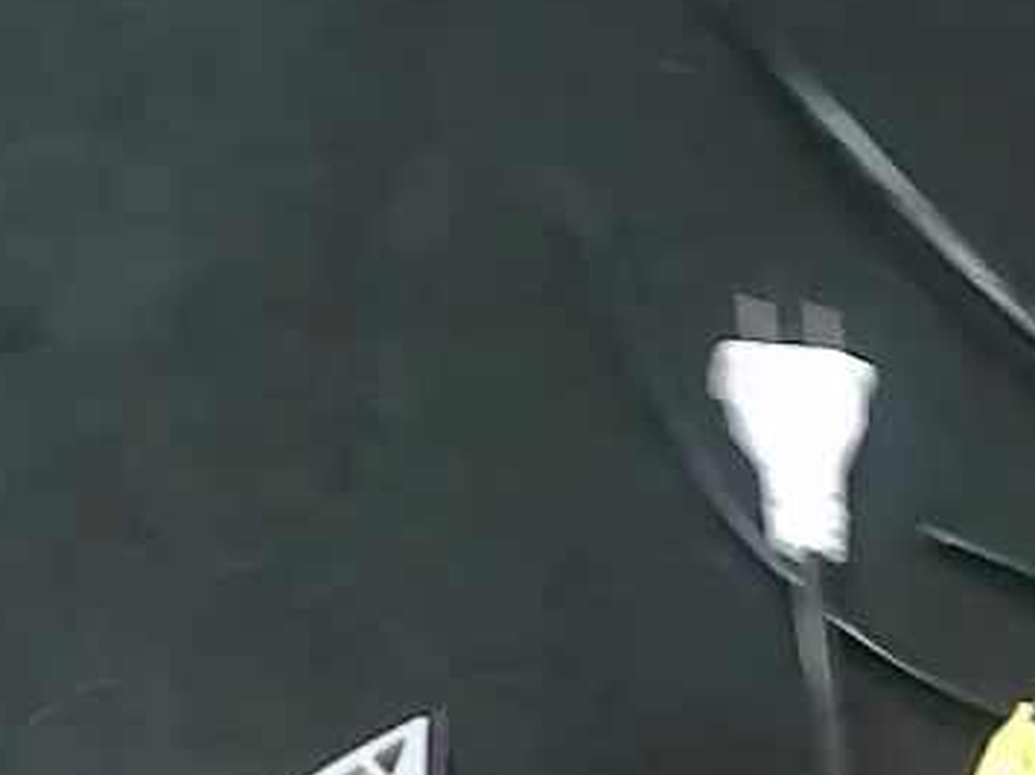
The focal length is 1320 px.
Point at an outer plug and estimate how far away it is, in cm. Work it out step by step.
Location: (788, 423)
Edge pixels: (727, 418), (862, 442)
Apparent size = √((862 - 727)² + (442 - 418)²) = 137 px
Real size ≈ 2.4 cm
Distance from the camera = focal length × real size / apparent size = 1320 × 2.4 / 137 = 23.1 cm
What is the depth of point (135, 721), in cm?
21.1
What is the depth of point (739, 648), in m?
0.23
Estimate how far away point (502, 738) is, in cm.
21.6
